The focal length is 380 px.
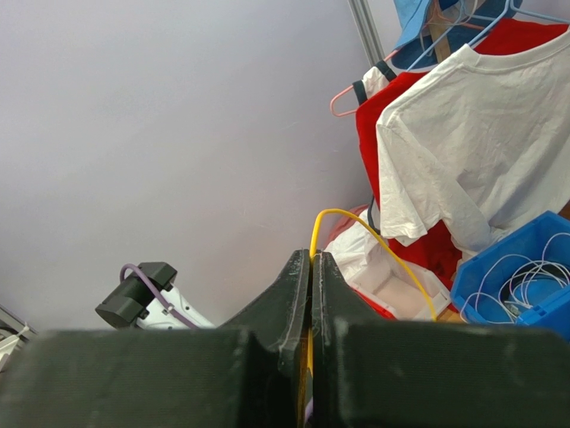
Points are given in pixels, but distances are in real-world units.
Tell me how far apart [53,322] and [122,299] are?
0.43 metres

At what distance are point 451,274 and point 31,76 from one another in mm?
900

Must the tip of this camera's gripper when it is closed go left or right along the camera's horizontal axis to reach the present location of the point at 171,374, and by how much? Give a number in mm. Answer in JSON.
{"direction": "left", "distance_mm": 19}

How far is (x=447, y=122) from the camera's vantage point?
558mm

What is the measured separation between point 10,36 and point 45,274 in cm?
44.4

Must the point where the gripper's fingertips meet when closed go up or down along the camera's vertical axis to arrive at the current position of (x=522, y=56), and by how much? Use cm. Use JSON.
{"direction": "up", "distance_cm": 24.1}

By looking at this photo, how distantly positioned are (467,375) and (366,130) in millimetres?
614

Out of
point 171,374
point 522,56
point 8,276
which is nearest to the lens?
point 171,374

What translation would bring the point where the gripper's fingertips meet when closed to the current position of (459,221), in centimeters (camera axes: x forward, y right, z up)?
(48.1, 28.8, 0.4)

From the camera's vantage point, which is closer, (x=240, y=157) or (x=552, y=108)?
(x=552, y=108)

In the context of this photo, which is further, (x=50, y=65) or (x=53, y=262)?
(x=53, y=262)

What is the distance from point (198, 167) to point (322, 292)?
82.6cm

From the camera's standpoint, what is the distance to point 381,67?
2.007 ft

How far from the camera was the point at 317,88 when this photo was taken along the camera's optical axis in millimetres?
966

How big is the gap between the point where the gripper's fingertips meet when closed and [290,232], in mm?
895

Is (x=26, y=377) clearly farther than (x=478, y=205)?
No

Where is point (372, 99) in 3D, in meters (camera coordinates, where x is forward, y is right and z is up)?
(0.601, 0.140, 0.182)

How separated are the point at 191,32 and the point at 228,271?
560mm

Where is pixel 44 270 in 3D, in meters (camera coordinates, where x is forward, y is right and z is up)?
(0.803, -0.486, -0.115)

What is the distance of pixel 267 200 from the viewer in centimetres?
98.8

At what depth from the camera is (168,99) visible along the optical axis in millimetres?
819

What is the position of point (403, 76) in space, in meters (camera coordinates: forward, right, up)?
(0.590, 0.187, 0.217)

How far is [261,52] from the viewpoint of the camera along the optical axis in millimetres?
878

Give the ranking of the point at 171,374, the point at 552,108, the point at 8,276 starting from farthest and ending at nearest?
the point at 8,276, the point at 552,108, the point at 171,374

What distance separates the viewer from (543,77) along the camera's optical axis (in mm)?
542

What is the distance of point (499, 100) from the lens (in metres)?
0.55

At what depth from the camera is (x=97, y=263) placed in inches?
33.29
